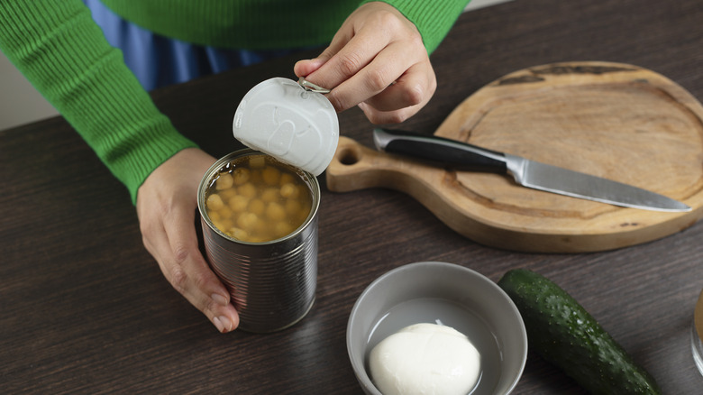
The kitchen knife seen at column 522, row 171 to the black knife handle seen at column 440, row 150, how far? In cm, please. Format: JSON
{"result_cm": 6.5}

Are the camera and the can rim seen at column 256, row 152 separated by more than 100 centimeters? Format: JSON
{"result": false}

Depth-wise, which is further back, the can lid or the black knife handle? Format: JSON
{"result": "black knife handle"}

